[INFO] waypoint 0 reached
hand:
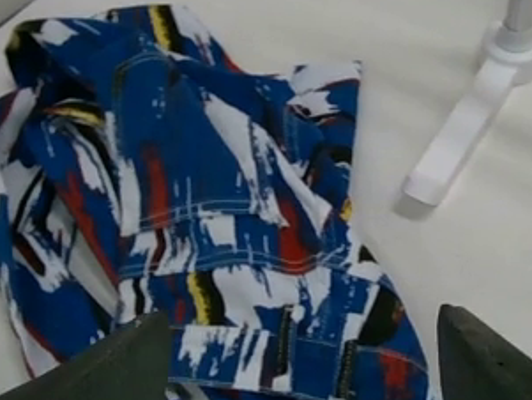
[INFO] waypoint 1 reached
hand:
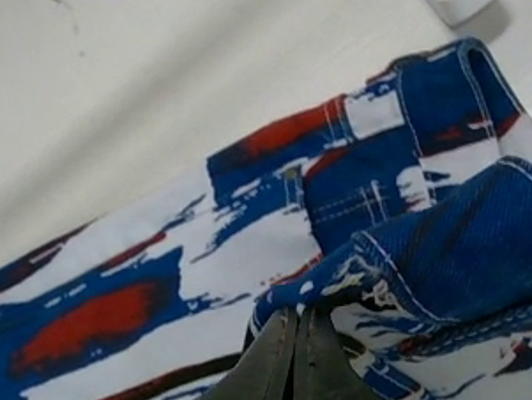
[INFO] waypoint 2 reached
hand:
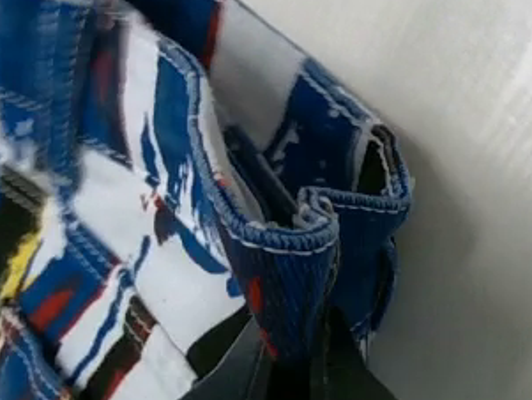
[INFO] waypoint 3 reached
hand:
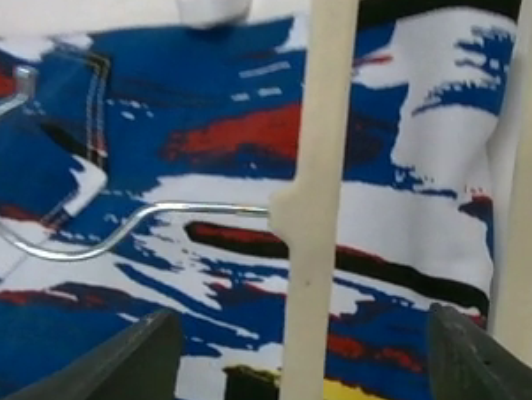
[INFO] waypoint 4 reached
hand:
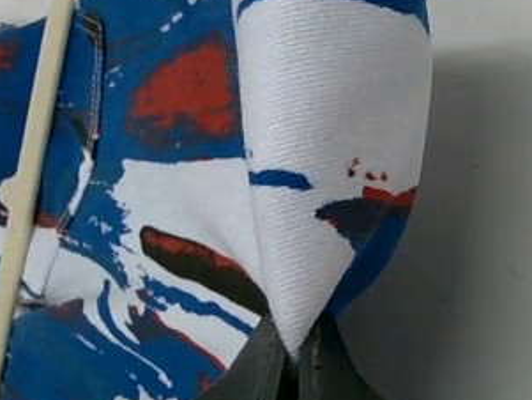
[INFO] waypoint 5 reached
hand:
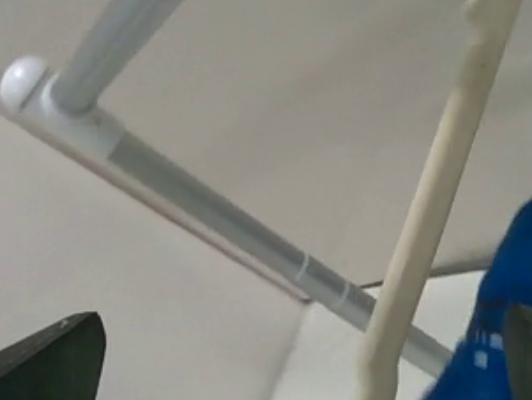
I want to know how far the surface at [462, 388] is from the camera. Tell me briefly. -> Roughly 0.210 m from the viewpoint.
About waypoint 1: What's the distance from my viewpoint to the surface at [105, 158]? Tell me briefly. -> The camera is 0.455 m from the surface at [105, 158].
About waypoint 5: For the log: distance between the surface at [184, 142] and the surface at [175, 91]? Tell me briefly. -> Straight line: 0.105 m.
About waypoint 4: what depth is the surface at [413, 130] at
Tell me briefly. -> About 0.129 m.
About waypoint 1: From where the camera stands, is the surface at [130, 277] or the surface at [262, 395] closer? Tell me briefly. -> the surface at [262, 395]
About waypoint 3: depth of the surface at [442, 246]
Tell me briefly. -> The depth is 0.246 m.
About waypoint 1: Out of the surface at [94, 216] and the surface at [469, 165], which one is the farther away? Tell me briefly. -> The surface at [94, 216], it's more distant.
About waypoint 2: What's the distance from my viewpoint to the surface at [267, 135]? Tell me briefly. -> 0.183 m or so.
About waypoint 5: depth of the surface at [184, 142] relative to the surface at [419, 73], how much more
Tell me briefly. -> Depth difference is 0.285 m.
